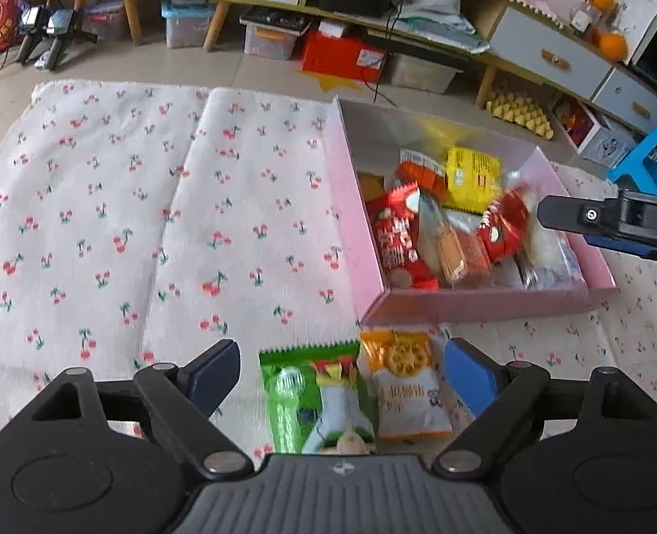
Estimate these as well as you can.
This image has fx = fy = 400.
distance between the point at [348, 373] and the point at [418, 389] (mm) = 57
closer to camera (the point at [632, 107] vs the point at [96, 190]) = point at [96, 190]
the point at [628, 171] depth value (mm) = 1129
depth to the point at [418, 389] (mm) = 227
